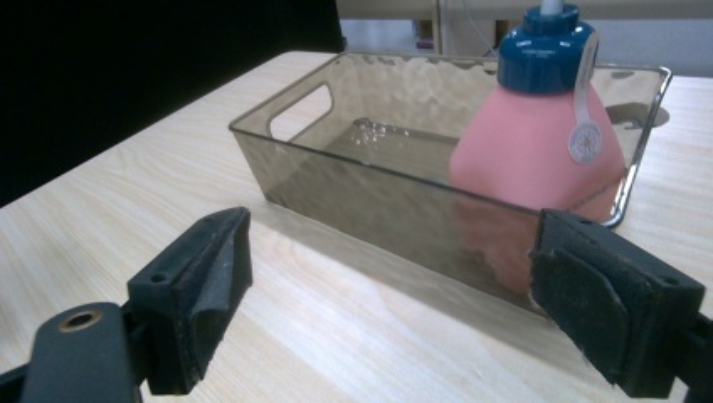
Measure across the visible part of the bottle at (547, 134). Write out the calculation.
Actual size ≈ 7.5 cm
Edges: (523, 206), (584, 24)
Size in the image = √((584 − 523)² + (206 − 24)²) = 192 px
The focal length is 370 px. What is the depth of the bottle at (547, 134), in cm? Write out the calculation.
Distance = focal length × actual size / size in the image = 370 × 7.5 / 192 = 14.5 cm
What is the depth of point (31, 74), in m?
0.758
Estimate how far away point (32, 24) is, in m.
0.745
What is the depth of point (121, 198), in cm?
37.9
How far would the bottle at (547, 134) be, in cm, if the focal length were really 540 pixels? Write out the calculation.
Distance = focal length × actual size / size in the image = 540 × 7.5 / 192 = 21.1 cm
